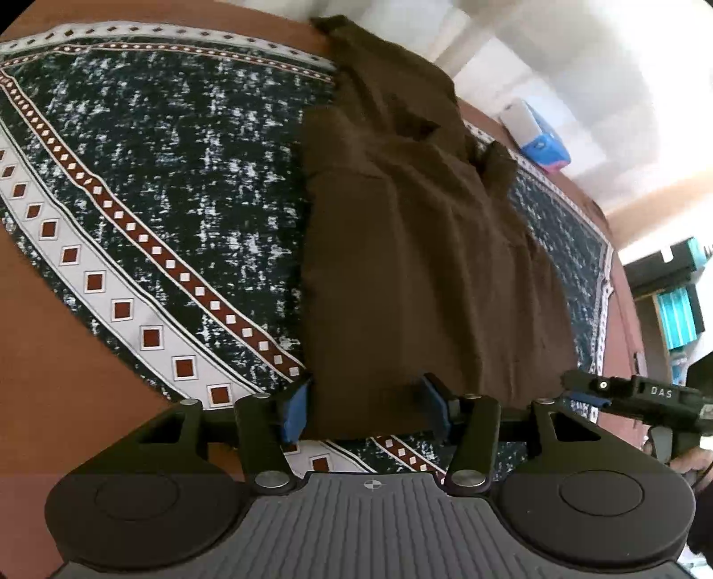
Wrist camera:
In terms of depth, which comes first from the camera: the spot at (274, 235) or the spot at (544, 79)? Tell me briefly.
The spot at (274, 235) sits closer.
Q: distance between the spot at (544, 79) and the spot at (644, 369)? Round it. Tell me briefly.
~0.68 m
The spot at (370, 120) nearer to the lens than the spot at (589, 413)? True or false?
True
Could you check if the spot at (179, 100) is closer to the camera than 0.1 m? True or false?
False
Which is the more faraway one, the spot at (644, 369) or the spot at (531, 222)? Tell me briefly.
The spot at (644, 369) is further.
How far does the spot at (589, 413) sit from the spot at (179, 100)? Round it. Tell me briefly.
0.51 m
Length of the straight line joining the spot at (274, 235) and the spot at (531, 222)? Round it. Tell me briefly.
The distance is about 0.34 m.
